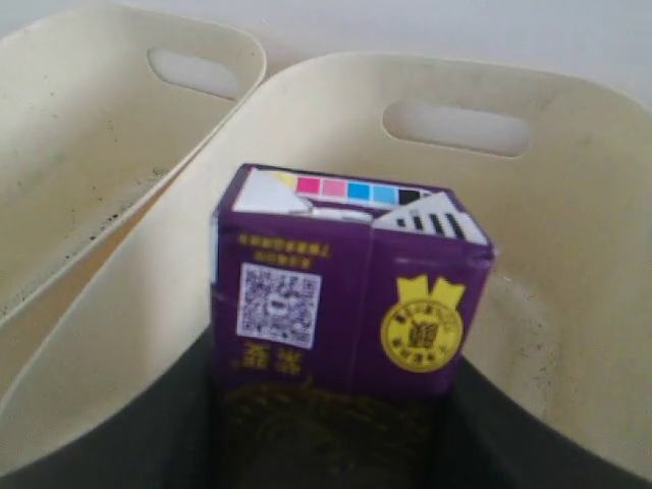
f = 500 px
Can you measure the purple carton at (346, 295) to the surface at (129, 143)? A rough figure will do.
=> 14 inches
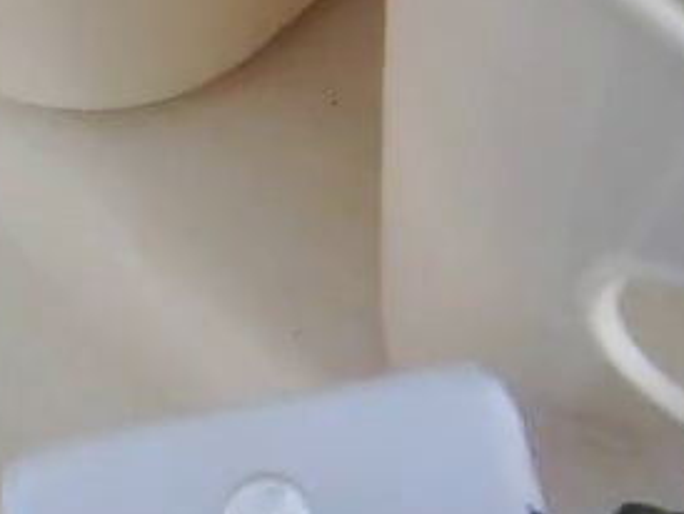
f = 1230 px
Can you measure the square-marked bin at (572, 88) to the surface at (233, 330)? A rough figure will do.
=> 6 inches
